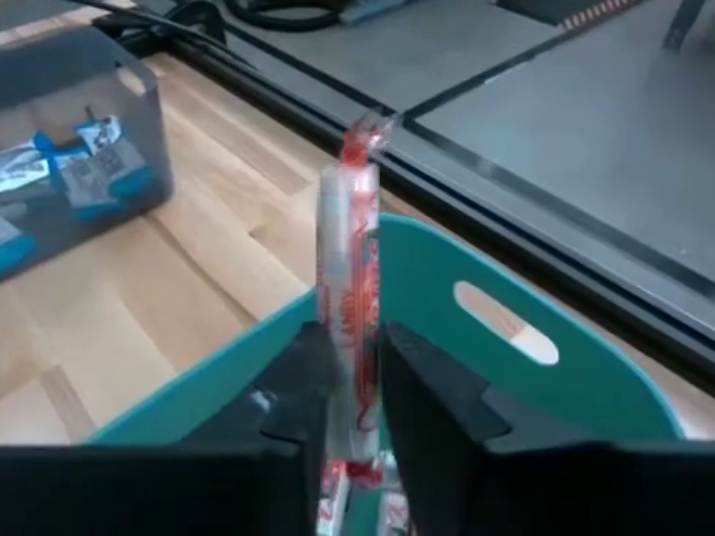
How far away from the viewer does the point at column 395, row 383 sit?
About 92 millimetres from the camera.
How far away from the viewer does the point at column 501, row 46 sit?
About 2383 millimetres from the camera.
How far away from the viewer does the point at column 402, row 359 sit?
About 87 millimetres from the camera.
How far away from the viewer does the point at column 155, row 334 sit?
About 258 millimetres from the camera.
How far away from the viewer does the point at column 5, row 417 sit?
About 223 millimetres from the camera.
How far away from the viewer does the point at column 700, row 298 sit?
About 1377 millimetres from the camera.
